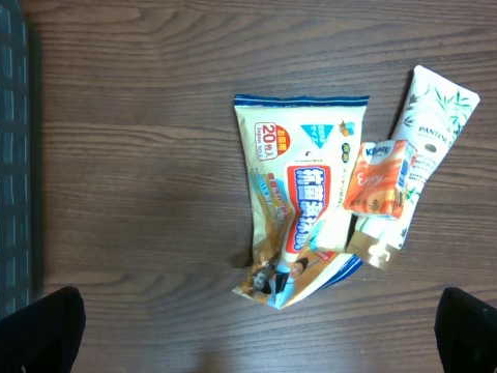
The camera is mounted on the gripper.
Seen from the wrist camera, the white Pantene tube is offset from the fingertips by eight inches right.
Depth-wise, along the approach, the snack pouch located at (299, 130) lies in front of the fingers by ten inches.
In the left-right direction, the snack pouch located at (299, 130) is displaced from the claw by two inches right.
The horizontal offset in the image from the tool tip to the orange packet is five inches right.
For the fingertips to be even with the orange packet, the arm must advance nine inches.
